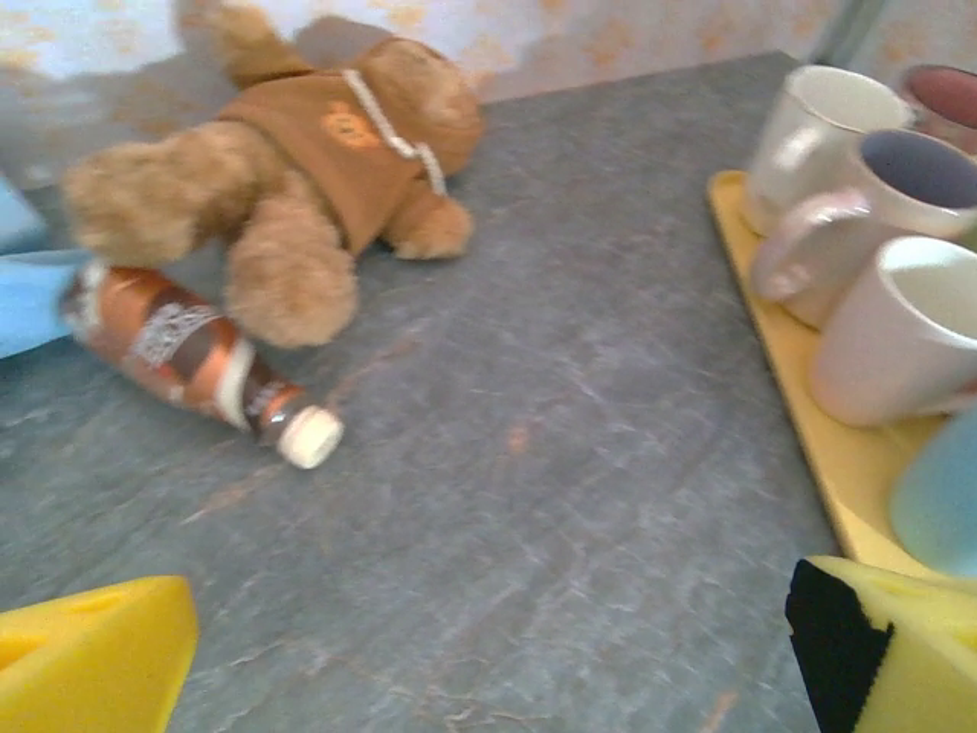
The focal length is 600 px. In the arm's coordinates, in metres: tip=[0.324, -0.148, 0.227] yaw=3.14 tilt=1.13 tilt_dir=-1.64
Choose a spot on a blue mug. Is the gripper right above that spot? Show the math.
Blue mug: pixel (935, 495)
Spot straight below the gripper: below the image
Gap right in the image: about 0.255 m
Gap up in the image: about 0.109 m
Image right, in the arm's axes = (cos(yaw), sin(yaw)) = (cos(3.14), sin(3.14)) = (-1.000, 0.002)
Image up, in the arm's axes = (-sin(yaw), cos(yaw)) = (-0.002, -1.000)
Move = gap right * image right + gap up * image up = 0.255 * (-1.000, 0.002) + 0.109 * (-0.002, -1.000) = (-0.255, -0.108) m
New position = tip + move = (0.324, -0.148) + (-0.255, -0.108) = (0.069, -0.256) m
Distance to move = sqrt((-0.255)^2 + (-0.108)^2) = 0.277 m
Lined up (within 0.02 m)? 0.277 >= 0.02, so no
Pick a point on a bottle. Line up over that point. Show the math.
Bottle: pixel (161, 335)
Spot straight below the gripper: below the image
Gap right in the image: about -0.153 m
Gap up in the image: about 0.178 m
Image right, in the arm's axes = (cos(yaw), sin(yaw)) = (cos(3.14), sin(3.14)) = (-1.000, 0.002)
Image up, in the arm's axes = (-sin(yaw), cos(yaw)) = (-0.002, -1.000)
Move = gap right * image right + gap up * image up = -0.153 * (-1.000, 0.002) + 0.178 * (-0.002, -1.000) = (0.153, -0.178) m
New position = tip + move = (0.324, -0.148) + (0.153, -0.178) = (0.477, -0.326) m
Distance to move = sqrt(0.153^2 + (-0.178)^2) = 0.235 m
Lined up to begin with (within 0.02 m)? 0.235 >= 0.02, so no
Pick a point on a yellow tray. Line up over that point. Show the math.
Yellow tray: pixel (857, 464)
Spot straight below the gripper: below the image
Gap right in the image: about 0.256 m
Gap up in the image: about 0.151 m
Image right, in the arm's axes = (cos(yaw), sin(yaw)) = (cos(3.14), sin(3.14)) = (-1.000, 0.002)
Image up, in the arm's axes = (-sin(yaw), cos(yaw)) = (-0.002, -1.000)
Move = gap right * image right + gap up * image up = 0.256 * (-1.000, 0.002) + 0.151 * (-0.002, -1.000) = (-0.256, -0.150) m
New position = tip + move = (0.324, -0.148) + (-0.256, -0.150) = (0.068, -0.298) m
Distance to move = sqrt((-0.256)^2 + (-0.150)^2) = 0.297 m
Lined up to begin with (within 0.02 m)? 0.297 >= 0.02, so no
